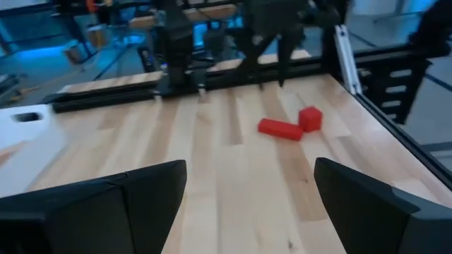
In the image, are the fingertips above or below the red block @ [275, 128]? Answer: below
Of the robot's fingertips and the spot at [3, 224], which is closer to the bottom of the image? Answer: the spot at [3, 224]
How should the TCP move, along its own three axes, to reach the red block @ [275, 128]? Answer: 2.7 inches right, 2.9 inches down, 10.5 inches forward
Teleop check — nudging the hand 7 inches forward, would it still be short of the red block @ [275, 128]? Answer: yep
